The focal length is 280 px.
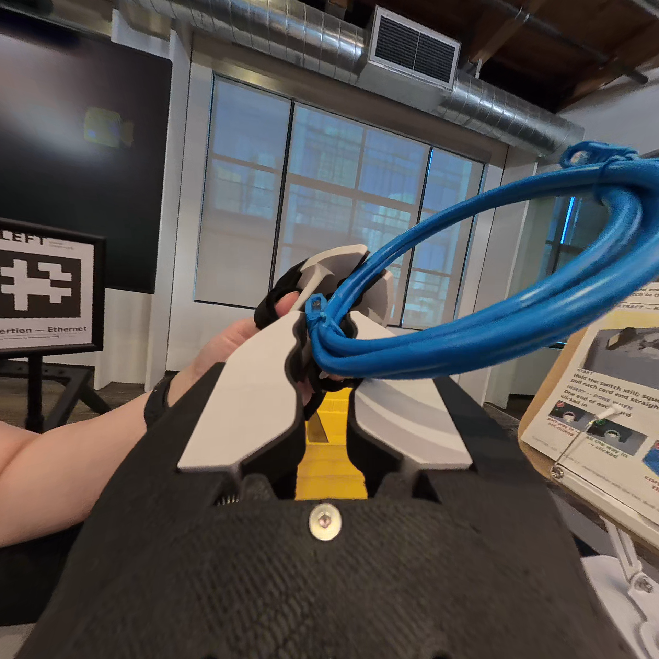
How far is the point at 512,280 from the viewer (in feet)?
10.439

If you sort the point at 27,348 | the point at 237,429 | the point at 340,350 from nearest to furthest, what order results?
the point at 237,429 → the point at 340,350 → the point at 27,348

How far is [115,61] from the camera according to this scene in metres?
1.081

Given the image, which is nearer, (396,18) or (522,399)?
(396,18)

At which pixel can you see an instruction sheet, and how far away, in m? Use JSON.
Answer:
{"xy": [606, 410], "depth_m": 0.289}

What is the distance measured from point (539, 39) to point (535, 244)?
70.49 inches

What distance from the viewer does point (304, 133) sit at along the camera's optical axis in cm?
273.1

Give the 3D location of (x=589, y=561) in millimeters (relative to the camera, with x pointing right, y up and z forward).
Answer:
(333, -297, 354)

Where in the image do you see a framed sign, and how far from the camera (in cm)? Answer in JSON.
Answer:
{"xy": [43, 285], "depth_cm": 65.4}

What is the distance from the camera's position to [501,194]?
0.108m

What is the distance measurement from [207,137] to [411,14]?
2.025m

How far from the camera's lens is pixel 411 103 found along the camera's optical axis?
2.276m

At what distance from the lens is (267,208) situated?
9.069 ft

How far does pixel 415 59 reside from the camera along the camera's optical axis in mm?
1969

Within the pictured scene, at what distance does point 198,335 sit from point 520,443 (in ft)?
9.320

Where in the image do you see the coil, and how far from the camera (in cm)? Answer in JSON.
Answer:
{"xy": [499, 331], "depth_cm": 6.0}

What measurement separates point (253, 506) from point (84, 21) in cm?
366.4

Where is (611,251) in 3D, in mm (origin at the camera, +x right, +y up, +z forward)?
(65, 18, 64)

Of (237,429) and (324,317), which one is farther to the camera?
(324,317)

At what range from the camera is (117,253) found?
46.71 inches
